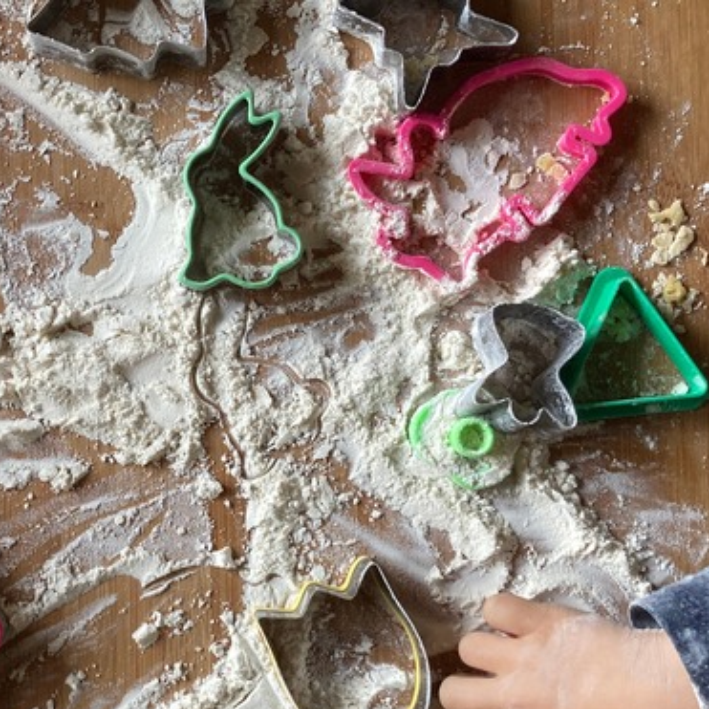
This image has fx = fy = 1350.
[request] Determine whether the small green cookie cutter at pixel (197, 213) is positioned at a distance of less than 630 mm from the camera. Yes or no?
[reply] Yes
[request] How far from the small green cookie cutter at pixel (197, 213) is the surface at (593, 515)?
[reply] 181 mm
[request] Estimate the camera's range to the surface at (316, 581).
[reply] 492 mm
[request] Based on this photo, what's the distance between the surface at (551, 557) and the surface at (316, 581)?
[reply] 87 mm
